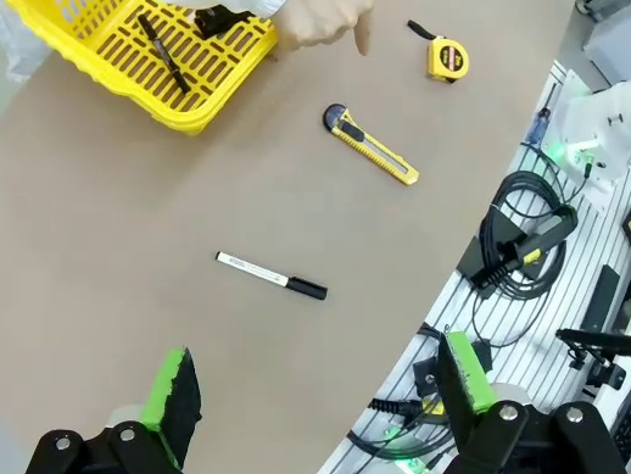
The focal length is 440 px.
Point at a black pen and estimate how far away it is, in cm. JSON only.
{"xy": [145, 23], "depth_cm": 50.1}
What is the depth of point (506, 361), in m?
0.716
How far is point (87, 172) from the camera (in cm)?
49.0
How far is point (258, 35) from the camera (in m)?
0.531
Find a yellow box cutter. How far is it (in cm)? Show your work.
Location: (338, 120)
Opposite edges: (326, 109), (411, 184)
Size in pixels = √((411 − 326)² + (184 − 109)²) = 113 px
Real size ≈ 14.3 cm
Depth = focal length × real size / size in pixels = 440 × 14.3 / 113 = 55.7 cm
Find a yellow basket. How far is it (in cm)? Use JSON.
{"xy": [78, 7], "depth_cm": 42.9}
